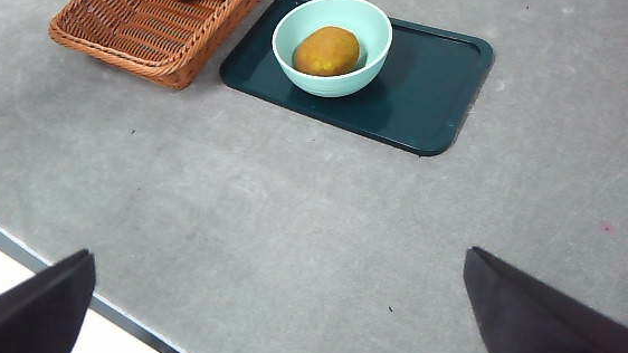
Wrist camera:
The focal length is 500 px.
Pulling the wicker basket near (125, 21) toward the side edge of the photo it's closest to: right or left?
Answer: left
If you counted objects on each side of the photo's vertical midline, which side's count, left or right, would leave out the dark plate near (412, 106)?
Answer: left
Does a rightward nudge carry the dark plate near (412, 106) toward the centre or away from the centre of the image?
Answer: away from the centre
